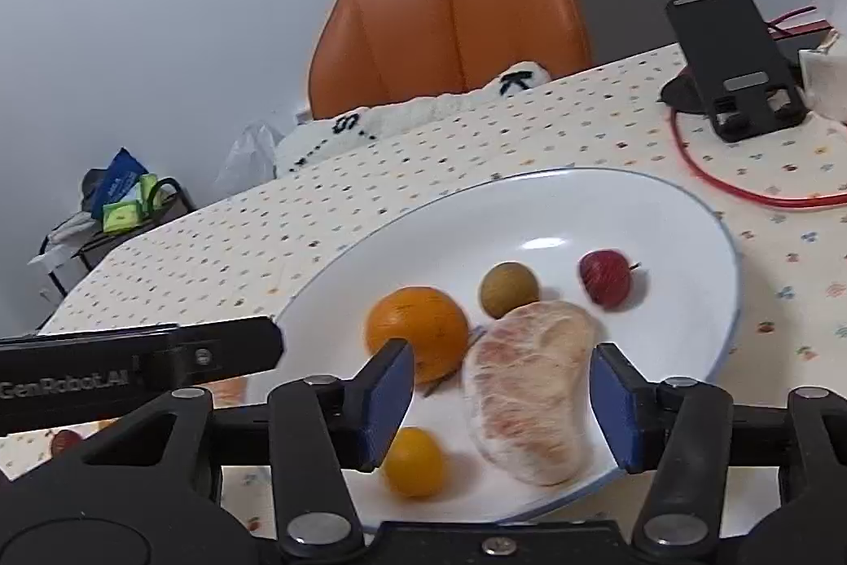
Which one is more distant from the lens: the orange at column 415, row 462 or the plate at column 542, row 219?
Answer: the plate
How wide is the red fruit at column 605, row 271, so I know how far to open the claw? [inches]
Answer: 0.8 in
Give the depth of the red fruit at column 605, row 271 relative to the camera. [inches]
Answer: 9.8 in
